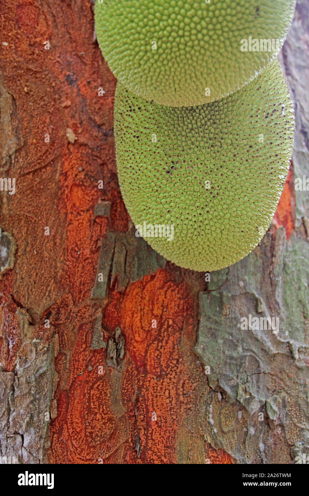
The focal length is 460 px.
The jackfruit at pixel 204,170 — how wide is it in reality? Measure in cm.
Approx. 26.4 cm
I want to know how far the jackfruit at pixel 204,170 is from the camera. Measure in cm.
Approx. 57.6 cm
